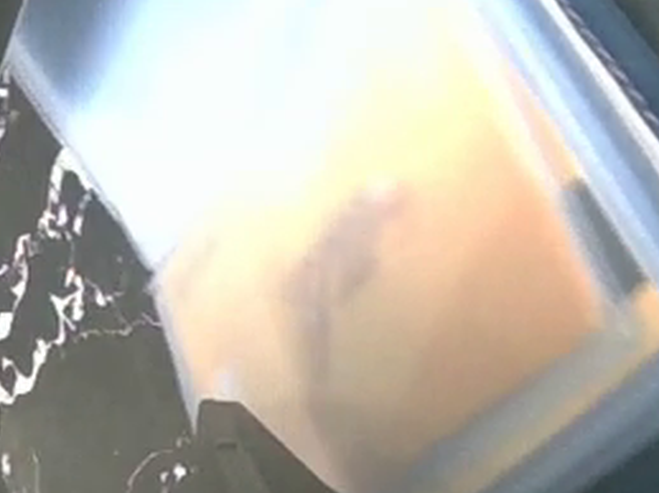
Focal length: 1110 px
From the viewpoint of this photo, the spot at [492, 379] is 0.129m away.
The Euclidean distance from the spot at [492, 379] to the spot at [11, 153] measures 0.178m.
The Euclidean distance from the spot at [184, 479] to the spot at [184, 39] measures 0.091m.
